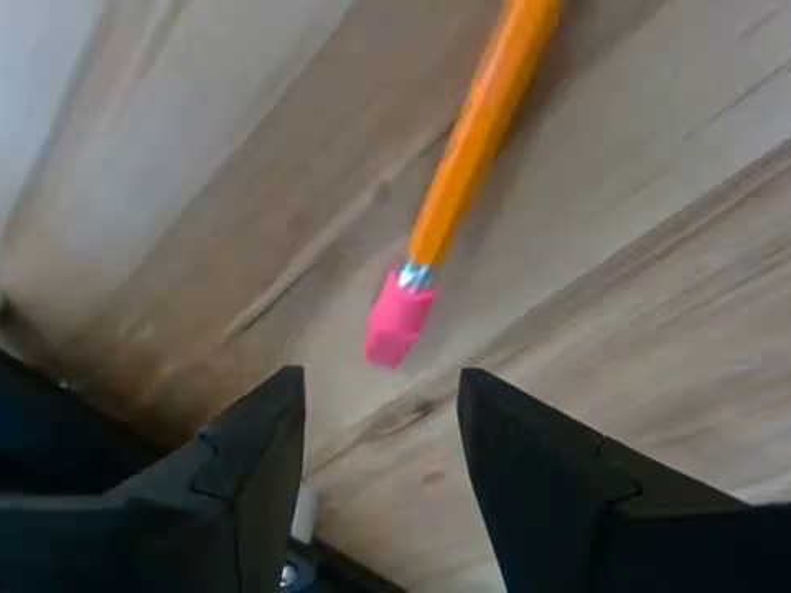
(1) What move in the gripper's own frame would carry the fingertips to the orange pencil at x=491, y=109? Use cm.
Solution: right 1.6, then up 5.5, then forward 0.1
